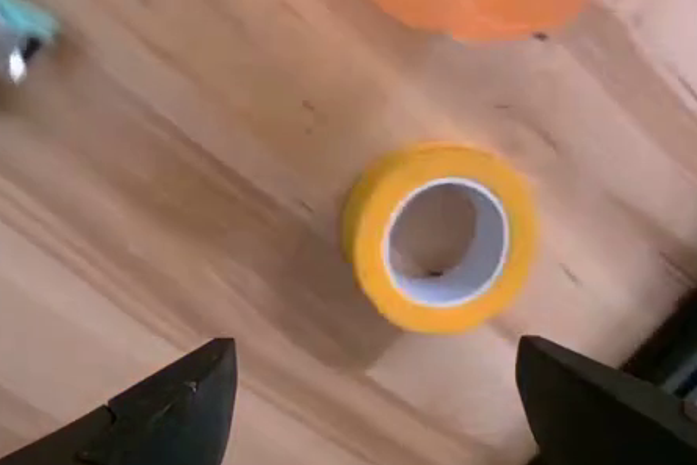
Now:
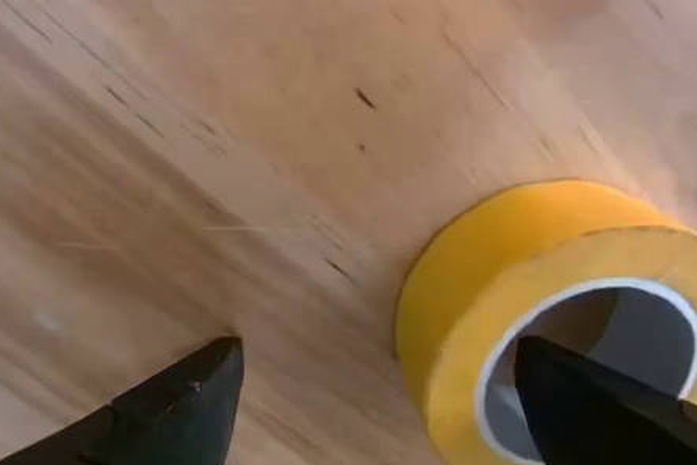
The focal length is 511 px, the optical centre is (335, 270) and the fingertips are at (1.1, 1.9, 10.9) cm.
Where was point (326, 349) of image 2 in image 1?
[303, 258]
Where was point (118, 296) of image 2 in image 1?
[182, 234]
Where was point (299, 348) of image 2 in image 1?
[287, 259]
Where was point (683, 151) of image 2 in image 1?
[490, 118]
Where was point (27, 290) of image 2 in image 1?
[125, 230]
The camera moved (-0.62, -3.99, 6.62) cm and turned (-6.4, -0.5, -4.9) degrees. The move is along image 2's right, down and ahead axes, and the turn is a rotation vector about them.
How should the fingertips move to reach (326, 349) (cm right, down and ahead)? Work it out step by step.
Match in image 1: (303, 258)
Lens distortion: small
Corrected for the turn = (303, 258) rotated by (6.4, 0.5, 4.9) degrees = (311, 198)
Disparity in y = 198 - 349 = -151 px
Pixels from centre = 198 - 270 = -72 px
Depth = (focal length · move down - pixels from centre · move ahead) / disparity = (511 · (-3.99) - (-72) · 6.62) / (-151) = (-2038.89 - (-476.64)) / (-151) = -1562.25 / (-151) = 10.3 cm
Right of the camera = (x - centre x) · depth / focal length = (326 - 335) · 10.3 / 511 = -0.2 cm
Down from the camera = (y - centre y) · depth / focal length = (349 - 270) · 10.3 / 511 = 1.6 cm
Offset = (right, down, depth) - fingertips = (-0.2, 1.6, 10.3) - (1.1, 1.9, 10.9) = (-1.3, -0.3, -0.6) cm
Would the fingertips close on that exact spot? yes
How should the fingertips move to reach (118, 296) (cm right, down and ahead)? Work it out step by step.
Match in image 1: (182, 234)
Lens distortion: small
Corrected for the turn = (182, 234) rotated by (6.4, 0.5, 4.9) degrees = (191, 163)
Disparity in y = 163 - 296 = -133 px
Pixels from centre = 163 - 270 = -107 px
Depth = (focal length · move down - pixels from centre · move ahead) / disparity = (511 · (-3.99) - (-107) · 6.62) / (-133) = (-2038.89 - (-708.34)) / (-133) = -1330.55 / (-133) = 10.0 cm
Right of the camera = (x - centre x) · depth / focal length = (118 - 335) · 10.0 / 511 = -4.2 cm
Down from the camera = (y - centre y) · depth / focal length = (296 - 270) · 10.0 / 511 = 0.5 cm
Offset = (right, down, depth) - fingertips = (-4.2, 0.5, 10.0) - (1.1, 1.9, 10.9) = (-5.3, -1.4, -0.9) cm
Would the fingertips close on that exact spot? no
